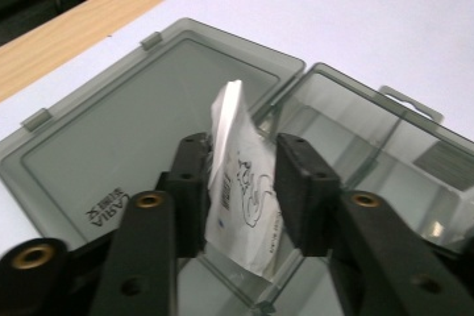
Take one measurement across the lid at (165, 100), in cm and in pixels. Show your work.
True size: about 20.4 cm
Endpoints: (24, 209), (245, 40)
Apparent size = sqrt((245 - 24)^2 + (209 - 40)^2) = 278 px
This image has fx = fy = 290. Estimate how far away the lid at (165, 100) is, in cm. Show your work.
Distance = focal length * true size / apparent size = 290 * 20.4 / 278 = 21.3 cm
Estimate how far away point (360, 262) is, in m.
0.06
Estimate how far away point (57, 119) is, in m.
0.21
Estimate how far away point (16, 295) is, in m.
0.05
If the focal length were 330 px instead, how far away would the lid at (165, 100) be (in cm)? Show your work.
Distance = focal length * true size / apparent size = 330 * 20.4 / 278 = 24.2 cm
